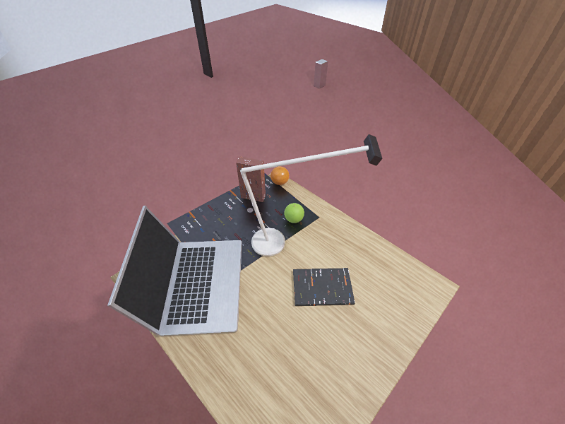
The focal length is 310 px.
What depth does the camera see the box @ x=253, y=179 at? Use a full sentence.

Relative to the camera, the box @ x=253, y=179 sits at a depth of 112.9 centimetres.

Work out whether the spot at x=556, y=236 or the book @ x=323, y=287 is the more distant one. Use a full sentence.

Comparing the spot at x=556, y=236 with the book @ x=323, y=287, the object at greater depth is the spot at x=556, y=236.

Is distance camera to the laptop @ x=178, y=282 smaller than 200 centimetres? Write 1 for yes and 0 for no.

1

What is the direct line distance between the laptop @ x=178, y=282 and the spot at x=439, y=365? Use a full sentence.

The vector from the laptop @ x=178, y=282 to the spot at x=439, y=365 has a length of 137.1 centimetres.

